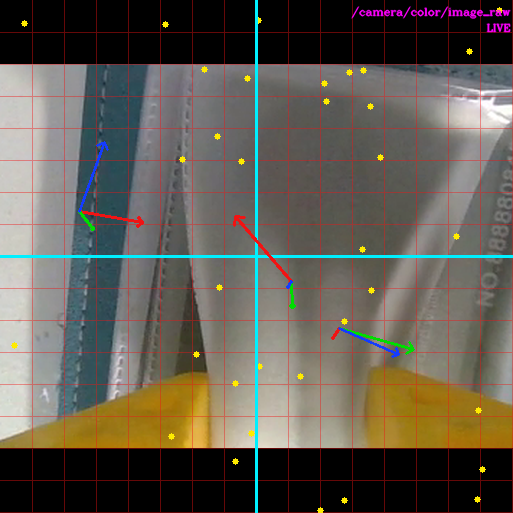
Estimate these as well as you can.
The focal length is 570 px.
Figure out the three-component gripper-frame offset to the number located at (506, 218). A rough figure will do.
right: 4 centimeters; up: 3 centimeters; forward: 1 centimeter
